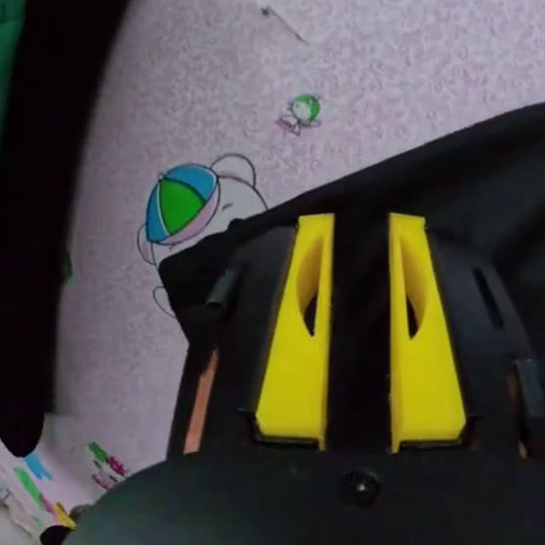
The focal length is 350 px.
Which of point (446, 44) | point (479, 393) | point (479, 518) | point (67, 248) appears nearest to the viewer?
point (479, 518)

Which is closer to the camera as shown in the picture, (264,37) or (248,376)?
(248,376)

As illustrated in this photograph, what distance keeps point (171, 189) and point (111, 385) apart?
175 millimetres

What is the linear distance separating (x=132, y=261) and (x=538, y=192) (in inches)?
9.06

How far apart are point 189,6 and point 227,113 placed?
2.75 inches

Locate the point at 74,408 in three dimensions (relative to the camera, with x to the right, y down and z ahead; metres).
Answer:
(-0.200, 0.137, 0.313)

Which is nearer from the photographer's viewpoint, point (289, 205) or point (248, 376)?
point (248, 376)

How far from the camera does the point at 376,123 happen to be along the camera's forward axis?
13.9 centimetres

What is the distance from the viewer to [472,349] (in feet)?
0.230

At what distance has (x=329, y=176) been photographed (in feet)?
0.507

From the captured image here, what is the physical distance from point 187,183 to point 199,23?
8.8cm

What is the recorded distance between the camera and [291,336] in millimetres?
82

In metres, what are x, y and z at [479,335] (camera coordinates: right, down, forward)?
(0.048, 0.016, 0.072)

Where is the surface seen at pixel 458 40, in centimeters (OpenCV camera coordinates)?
(7.7, -10.0, 11.3)

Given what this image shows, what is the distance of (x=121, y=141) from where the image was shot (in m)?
0.197

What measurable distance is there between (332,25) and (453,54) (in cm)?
5.7

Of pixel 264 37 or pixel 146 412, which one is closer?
pixel 264 37

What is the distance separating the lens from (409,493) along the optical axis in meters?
0.048

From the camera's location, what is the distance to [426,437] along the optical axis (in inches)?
2.37

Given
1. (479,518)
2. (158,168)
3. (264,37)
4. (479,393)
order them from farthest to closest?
(158,168) → (264,37) → (479,393) → (479,518)

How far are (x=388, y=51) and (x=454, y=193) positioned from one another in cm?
7.2

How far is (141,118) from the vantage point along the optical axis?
7.36 inches

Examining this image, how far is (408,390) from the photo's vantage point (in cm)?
6.7
